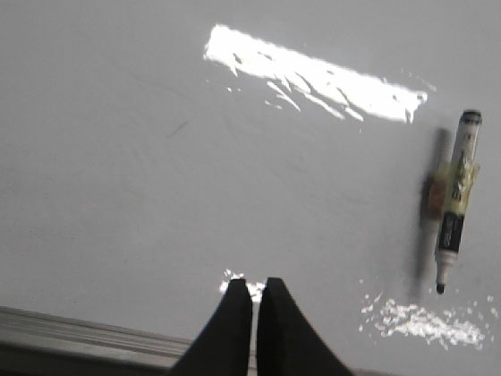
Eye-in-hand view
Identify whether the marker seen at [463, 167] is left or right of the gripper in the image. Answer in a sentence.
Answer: The side of the gripper that the marker seen at [463, 167] is on is the right.
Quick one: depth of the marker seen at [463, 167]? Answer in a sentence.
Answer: The camera's distance to the marker seen at [463, 167] comes out to 304 mm.
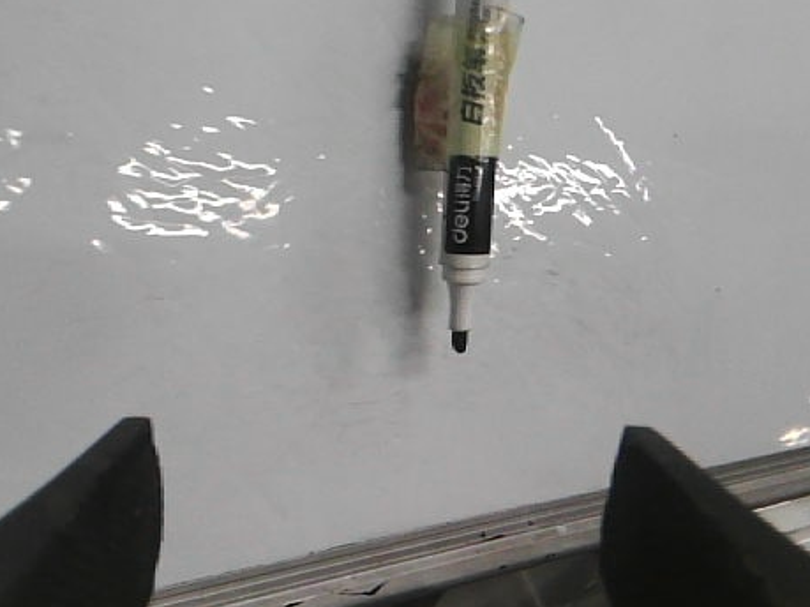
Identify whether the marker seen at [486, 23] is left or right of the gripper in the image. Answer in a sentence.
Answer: The side of the gripper that the marker seen at [486, 23] is on is the right.
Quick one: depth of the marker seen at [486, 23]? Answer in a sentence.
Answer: The camera's distance to the marker seen at [486, 23] comes out to 229 mm.
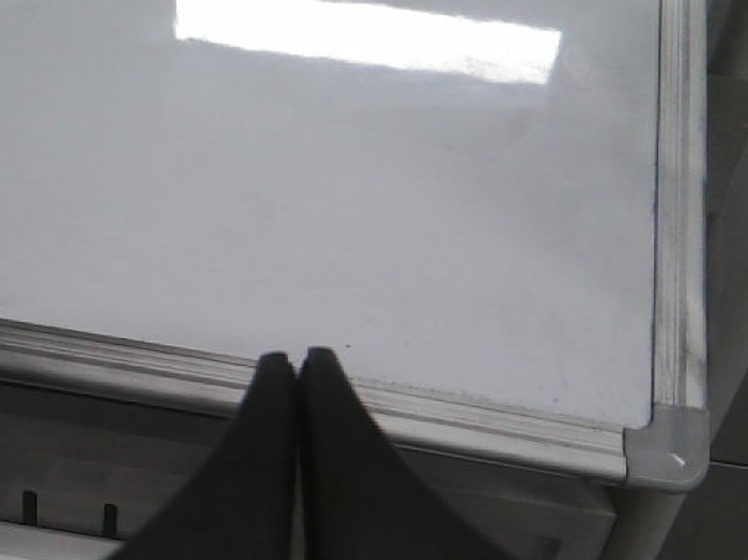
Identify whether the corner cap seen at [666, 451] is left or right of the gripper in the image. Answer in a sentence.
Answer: The side of the gripper that the corner cap seen at [666, 451] is on is the right.
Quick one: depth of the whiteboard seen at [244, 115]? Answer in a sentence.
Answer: The camera's distance to the whiteboard seen at [244, 115] comes out to 300 mm.
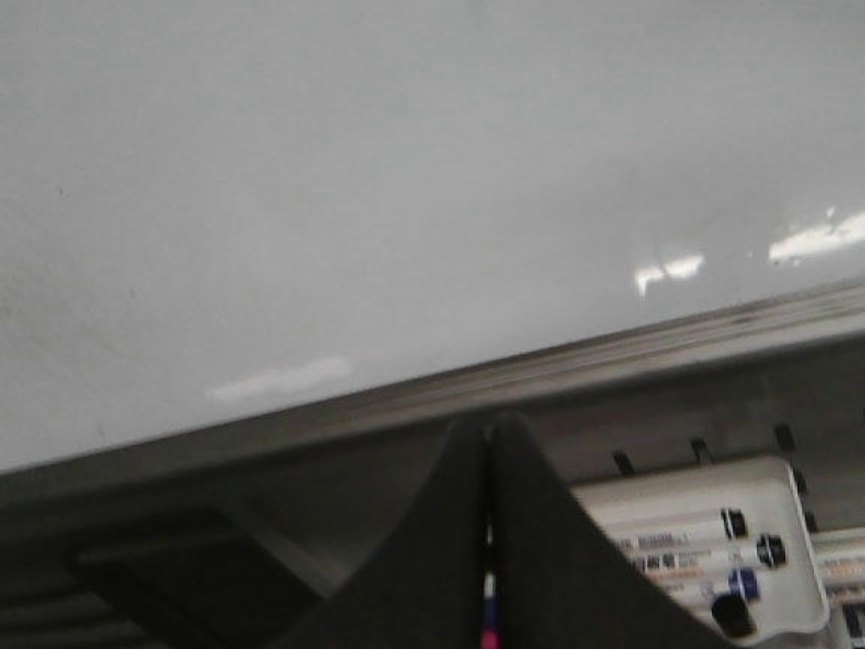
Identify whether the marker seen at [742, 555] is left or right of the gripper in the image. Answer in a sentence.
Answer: The side of the gripper that the marker seen at [742, 555] is on is the right.
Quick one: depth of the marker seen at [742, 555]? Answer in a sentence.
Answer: The camera's distance to the marker seen at [742, 555] comes out to 355 mm.
